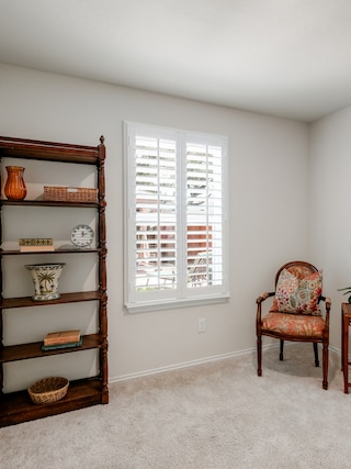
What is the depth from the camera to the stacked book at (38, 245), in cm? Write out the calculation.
Edges: (19, 245), (53, 245)
Actual size parallel to the image plane ≈ 25.1 cm
Size in pixels = 53 - 19 = 34 px
Focal length ≈ 310 px
Depth = focal length * actual size / size in pixels = 310 * 25.1 / 34 = 228.9 cm
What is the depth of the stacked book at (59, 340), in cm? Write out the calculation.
Edges: (43, 342), (81, 337)
Actual size parallel to the image plane ≈ 28.8 cm
Size in pixels = sqrt((81 - 43)^2 + (342 - 337)^2) = 38 px
Depth = focal length * actual size / size in pixels = 310 * 28.8 / 38 = 234.9 cm
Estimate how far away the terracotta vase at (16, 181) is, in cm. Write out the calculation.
Edges: (15, 165), (15, 201)
Actual size parallel to the image plane ≈ 25.0 cm
Size in pixels = 201 - 165 = 36 px
Depth = focal length * actual size / size in pixels = 310 * 25.0 / 36 = 215.3 cm
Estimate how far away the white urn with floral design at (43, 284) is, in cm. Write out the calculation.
Edges: (25, 266), (64, 266)
Actual size parallel to the image plane ≈ 29.1 cm
Size in pixels = 64 - 25 = 39 px
Depth = focal length * actual size / size in pixels = 310 * 29.1 / 39 = 231.3 cm
